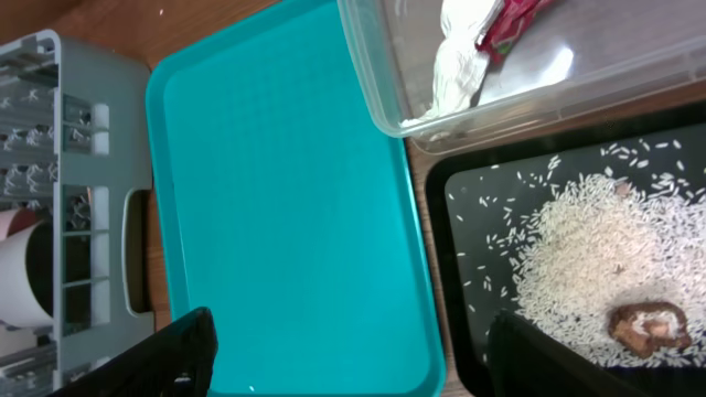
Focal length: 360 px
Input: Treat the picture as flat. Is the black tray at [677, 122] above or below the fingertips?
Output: above
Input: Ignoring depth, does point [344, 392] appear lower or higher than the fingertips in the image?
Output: lower
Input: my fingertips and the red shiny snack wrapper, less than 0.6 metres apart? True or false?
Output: true
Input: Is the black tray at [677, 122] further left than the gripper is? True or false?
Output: false
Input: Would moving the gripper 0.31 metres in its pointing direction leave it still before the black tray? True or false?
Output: false
